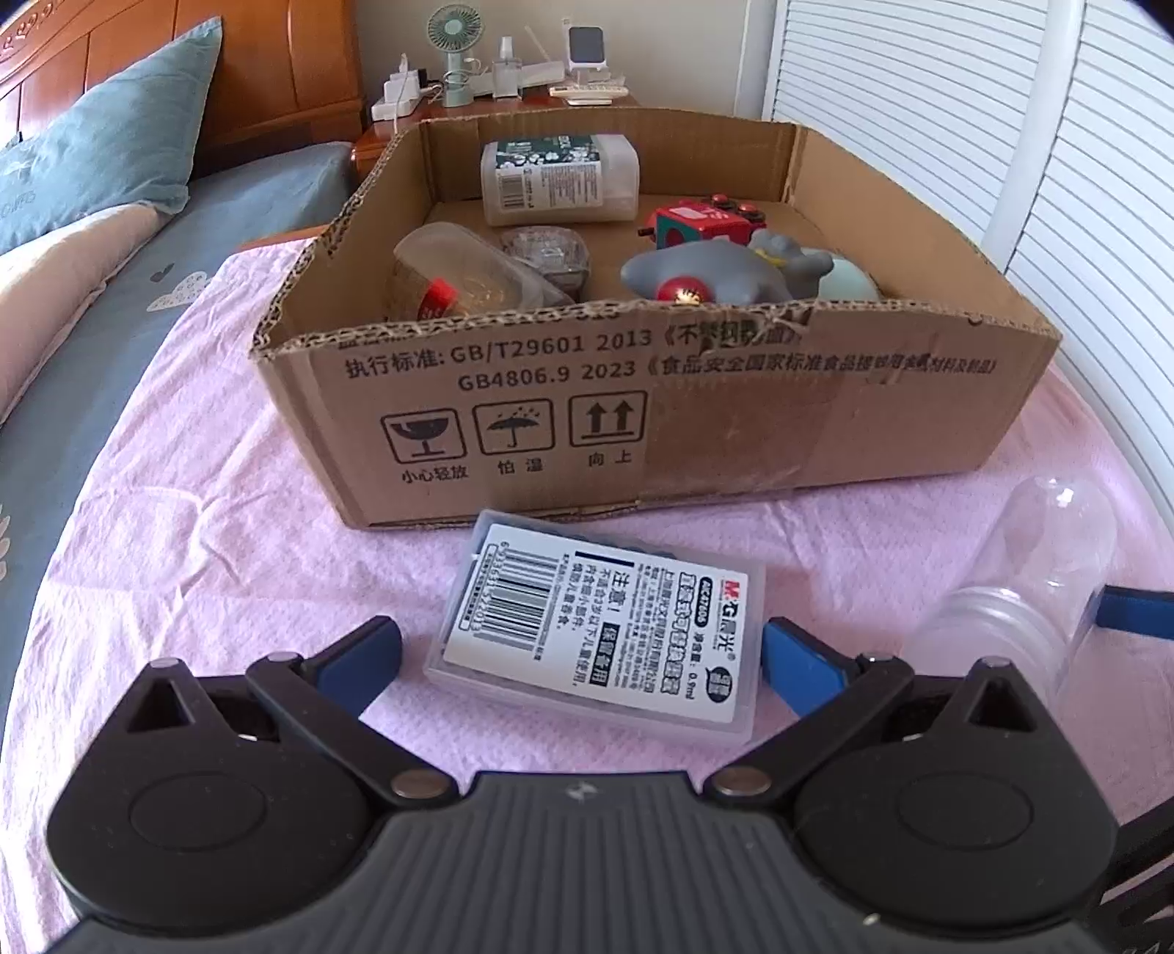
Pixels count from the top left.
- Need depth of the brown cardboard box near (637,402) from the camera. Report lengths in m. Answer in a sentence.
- The distance between the lens and the brown cardboard box near (637,402) is 0.138 m.
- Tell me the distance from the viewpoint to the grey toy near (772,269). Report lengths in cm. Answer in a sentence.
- Measured from the camera, the grey toy near (772,269) is 15.9 cm away.
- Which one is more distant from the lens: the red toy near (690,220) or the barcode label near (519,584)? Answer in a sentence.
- Ranking the red toy near (690,220) and the barcode label near (519,584) by depth, the farther comes out as the red toy.
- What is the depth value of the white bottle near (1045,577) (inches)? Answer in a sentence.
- The estimated depth of the white bottle near (1045,577) from the camera is 6.2 in.
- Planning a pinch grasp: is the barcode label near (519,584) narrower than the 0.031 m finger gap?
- Yes
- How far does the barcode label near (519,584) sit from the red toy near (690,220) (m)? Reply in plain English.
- Straight-line distance, the red toy near (690,220) to the barcode label near (519,584): 0.172 m.
